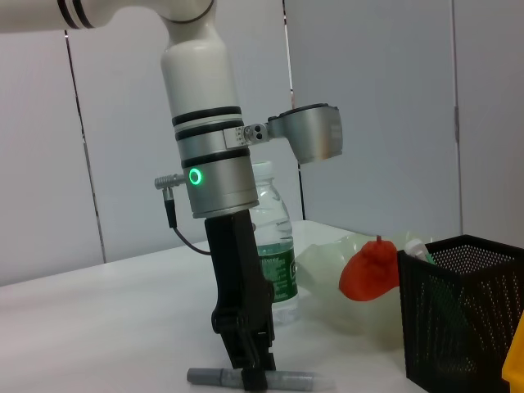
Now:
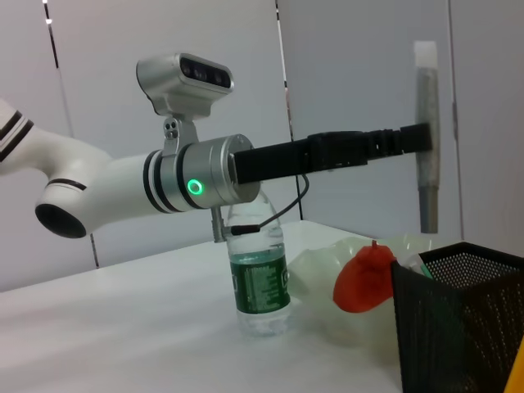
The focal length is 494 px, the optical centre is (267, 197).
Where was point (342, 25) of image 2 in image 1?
[348, 30]
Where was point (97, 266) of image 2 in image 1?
[105, 260]
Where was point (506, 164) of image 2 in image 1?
[505, 166]
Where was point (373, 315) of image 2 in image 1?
[378, 304]
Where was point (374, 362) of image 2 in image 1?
[378, 348]
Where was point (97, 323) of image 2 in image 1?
[110, 312]
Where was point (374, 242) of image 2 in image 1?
[379, 237]
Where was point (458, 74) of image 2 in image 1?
[460, 79]
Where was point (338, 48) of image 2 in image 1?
[344, 53]
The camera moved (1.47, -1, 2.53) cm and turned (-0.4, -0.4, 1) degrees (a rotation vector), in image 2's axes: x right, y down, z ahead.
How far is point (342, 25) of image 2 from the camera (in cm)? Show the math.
Match in image 1: (348, 30)
Lens distortion: small
Without the rotation = (348, 30) rotated by (0.4, 0.4, -1) degrees = (349, 25)
Disparity in x = 349 − 342 = 7 px, too small to triangulate
Estimated depth ≈ 79.3 cm
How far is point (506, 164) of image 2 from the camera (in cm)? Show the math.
Match in image 1: (505, 166)
Lens distortion: small
Without the rotation = (505, 166) rotated by (0.4, 0.4, -1) degrees = (509, 158)
Disparity in y = 158 − 164 = -6 px, too small to triangulate
Estimated depth ≈ 58.2 cm
